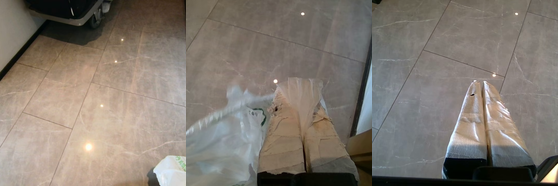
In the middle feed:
what is distance of point (272, 70) to the camera
Reply in plain English. -> The depth is 83.2cm.
Does point (363, 117) appear deeper in the image than point (299, 56)? (yes/no) -> no
Let me know the depth of point (369, 104). Reply in plain English. -> Roughly 65.3cm.
Along the viewing direction, how far away is point (204, 103)? Reply in plain English. -> Maybe 77.1cm.
Which would the camera see as farther away: point (349, 120) or point (224, 57)? Reply in plain English. -> Point (224, 57), I'd say.
How far is point (363, 117) from point (204, 103)? Reply in plain English. -> ~63.5cm
Checking: how far is point (349, 120) from point (224, 57)? Reply in plain English. -> 61.9cm
